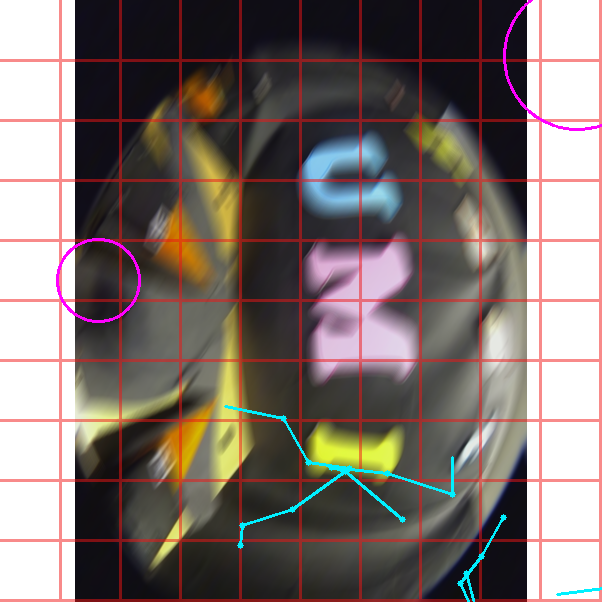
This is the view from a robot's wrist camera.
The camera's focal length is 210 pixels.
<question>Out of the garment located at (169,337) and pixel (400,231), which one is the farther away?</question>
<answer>pixel (400,231)</answer>
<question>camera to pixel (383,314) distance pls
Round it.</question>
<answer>50 cm</answer>
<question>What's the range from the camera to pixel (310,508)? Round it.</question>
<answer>47 cm</answer>
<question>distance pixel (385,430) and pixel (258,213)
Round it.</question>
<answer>87 cm</answer>
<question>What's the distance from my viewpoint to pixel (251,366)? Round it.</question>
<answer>63 cm</answer>
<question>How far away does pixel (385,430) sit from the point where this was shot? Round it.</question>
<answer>46 cm</answer>
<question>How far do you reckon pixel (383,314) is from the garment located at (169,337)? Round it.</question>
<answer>60 cm</answer>
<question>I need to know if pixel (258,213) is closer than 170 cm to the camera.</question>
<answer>yes</answer>
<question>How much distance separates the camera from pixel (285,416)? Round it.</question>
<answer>57 cm</answer>
